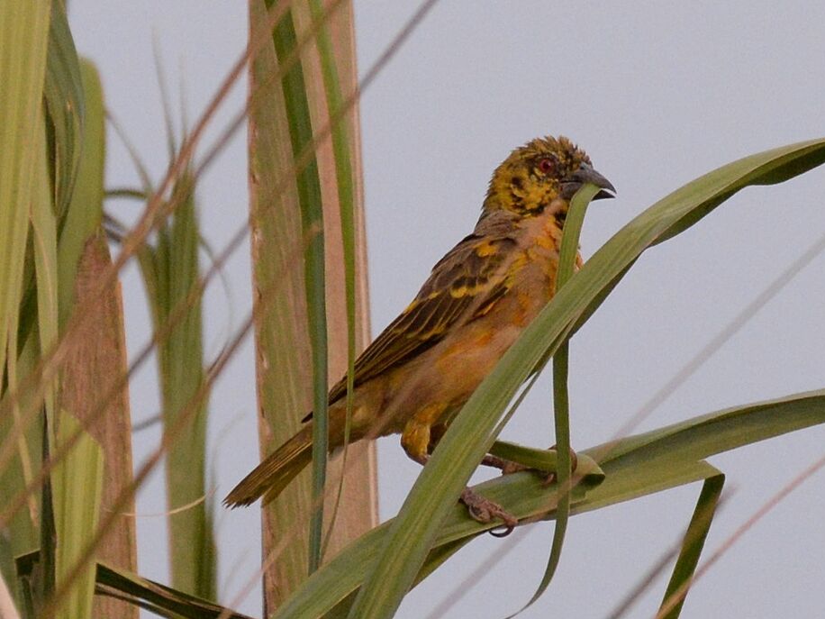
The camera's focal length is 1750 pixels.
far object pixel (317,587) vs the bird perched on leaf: The bird perched on leaf
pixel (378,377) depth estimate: 20.2 inches
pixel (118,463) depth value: 15.1 inches
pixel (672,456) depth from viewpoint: 12.4 inches
